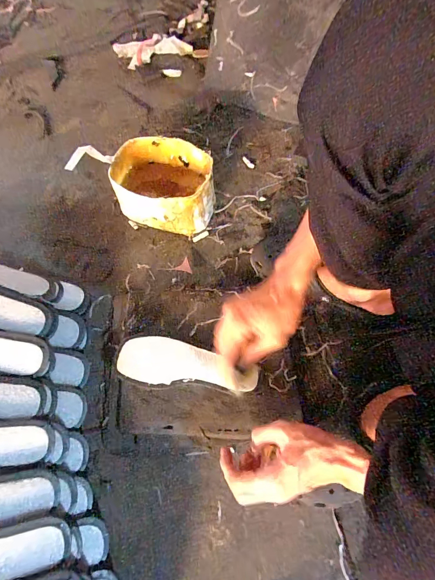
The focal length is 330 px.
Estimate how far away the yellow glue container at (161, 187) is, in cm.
66.1
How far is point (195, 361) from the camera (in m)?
0.525
